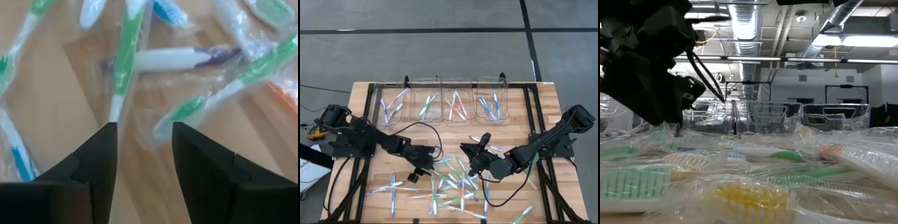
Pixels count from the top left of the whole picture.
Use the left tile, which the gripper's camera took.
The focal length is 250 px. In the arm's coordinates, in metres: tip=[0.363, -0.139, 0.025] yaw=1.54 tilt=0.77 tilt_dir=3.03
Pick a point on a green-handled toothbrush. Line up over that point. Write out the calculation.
Green-handled toothbrush: pixel (128, 42)
Spot straight below the gripper: (139, 148)
Error right in the image: about -0.007 m
Error up in the image: about 0.064 m
Image right, in the arm's axes = (cos(yaw), sin(yaw)) = (cos(1.54), sin(1.54)) = (0.031, 1.000)
Image up, in the arm's axes = (-sin(yaw), cos(yaw)) = (-1.000, 0.031)
Move = error right * image right + error up * image up = -0.007 * (0.031, 1.000) + 0.064 * (-1.000, 0.031) = (-0.064, -0.005) m
Goal = tip + move = (0.363, -0.139) + (-0.064, -0.005) = (0.299, -0.144) m
Distance to move = sqrt((-0.064)^2 + (-0.005)^2) = 0.064 m
Lined up before moving (within 0.02 m)? 0.064 >= 0.02, so no
